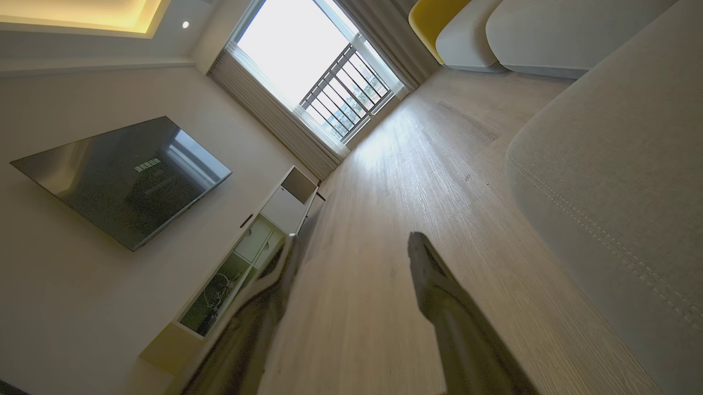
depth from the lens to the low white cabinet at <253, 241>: approximately 1.71 metres
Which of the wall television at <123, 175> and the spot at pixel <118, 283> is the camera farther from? the wall television at <123, 175>
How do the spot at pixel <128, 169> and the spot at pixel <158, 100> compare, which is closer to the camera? the spot at pixel <128, 169>
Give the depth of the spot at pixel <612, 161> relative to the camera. approximately 0.25 metres
